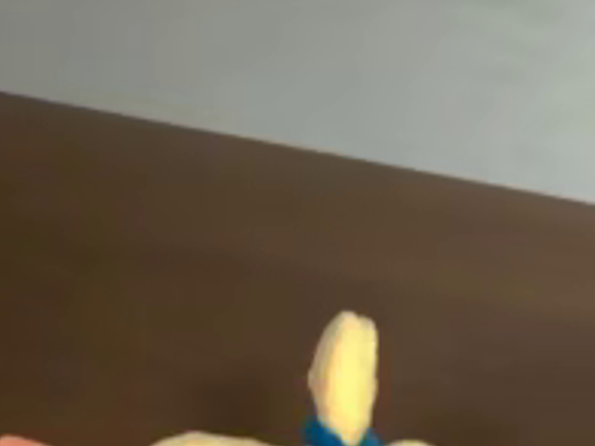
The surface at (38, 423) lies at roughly 39.4 centimetres from the camera.
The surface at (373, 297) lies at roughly 49.2 centimetres from the camera.
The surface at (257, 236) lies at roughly 54.3 centimetres from the camera.
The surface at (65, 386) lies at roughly 41.5 centimetres from the camera.
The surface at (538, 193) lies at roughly 61.8 centimetres from the camera.
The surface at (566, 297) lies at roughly 50.2 centimetres from the camera.
